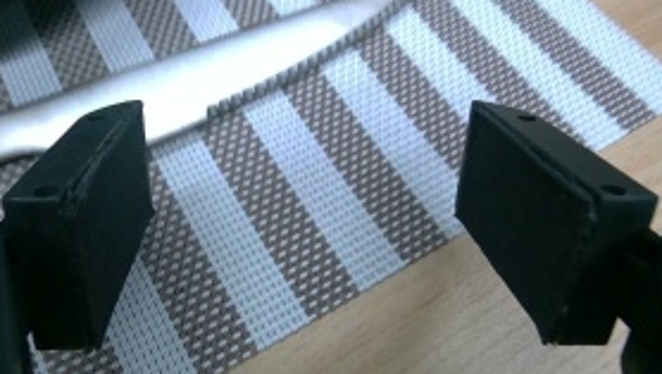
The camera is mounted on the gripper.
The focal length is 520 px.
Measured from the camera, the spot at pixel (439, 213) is 111 mm away.
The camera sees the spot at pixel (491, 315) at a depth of 104 mm.
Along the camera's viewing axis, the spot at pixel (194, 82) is 110 mm out.
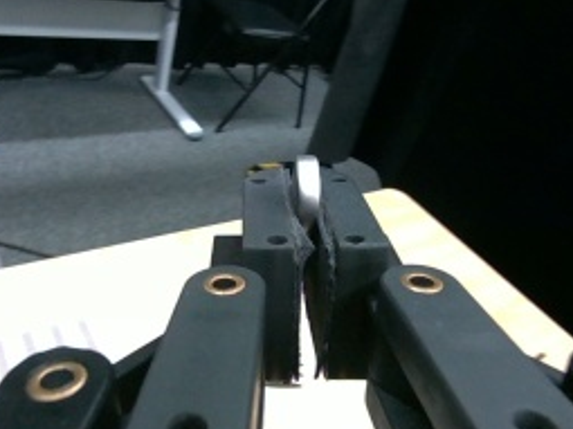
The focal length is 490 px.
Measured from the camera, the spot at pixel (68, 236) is 1348 mm away.
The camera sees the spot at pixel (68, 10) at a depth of 1745 mm.
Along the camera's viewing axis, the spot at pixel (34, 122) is 1736 mm out.
